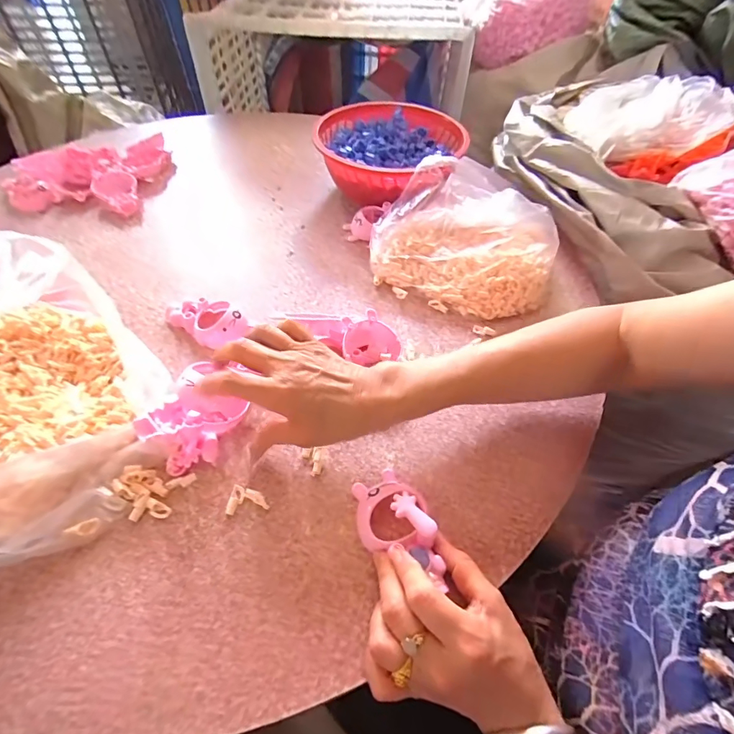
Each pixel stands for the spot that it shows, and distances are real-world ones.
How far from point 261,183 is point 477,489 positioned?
1.910 feet

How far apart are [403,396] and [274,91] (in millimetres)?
1385

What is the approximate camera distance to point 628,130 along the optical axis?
2.160 ft

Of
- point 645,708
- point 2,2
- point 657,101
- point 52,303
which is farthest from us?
point 2,2

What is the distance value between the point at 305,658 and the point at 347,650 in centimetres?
2.8

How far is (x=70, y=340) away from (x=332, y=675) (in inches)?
14.91

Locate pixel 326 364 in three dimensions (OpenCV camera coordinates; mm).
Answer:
(-33, -2, 330)

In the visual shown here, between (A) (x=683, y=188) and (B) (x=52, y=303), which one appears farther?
(A) (x=683, y=188)

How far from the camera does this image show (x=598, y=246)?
0.524 m

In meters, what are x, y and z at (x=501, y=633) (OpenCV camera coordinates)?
(0.088, 0.174, 0.264)

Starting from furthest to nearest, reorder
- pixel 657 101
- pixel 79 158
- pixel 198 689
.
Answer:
pixel 657 101, pixel 79 158, pixel 198 689

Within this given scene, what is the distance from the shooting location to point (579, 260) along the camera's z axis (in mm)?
568

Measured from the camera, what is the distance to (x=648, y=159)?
63.7 centimetres

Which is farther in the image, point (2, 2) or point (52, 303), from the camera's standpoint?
point (2, 2)

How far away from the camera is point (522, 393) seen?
356mm

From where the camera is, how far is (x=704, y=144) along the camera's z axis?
0.624 meters

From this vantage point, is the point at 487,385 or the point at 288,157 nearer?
the point at 487,385

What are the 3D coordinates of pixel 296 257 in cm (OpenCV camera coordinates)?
(-9.5, -14.8, 54.7)

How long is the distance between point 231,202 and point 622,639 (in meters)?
0.671

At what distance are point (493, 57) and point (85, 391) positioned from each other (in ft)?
3.902

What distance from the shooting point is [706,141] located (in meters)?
0.621

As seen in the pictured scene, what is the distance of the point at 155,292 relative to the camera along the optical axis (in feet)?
1.617

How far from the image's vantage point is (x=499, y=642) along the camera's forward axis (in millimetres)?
256
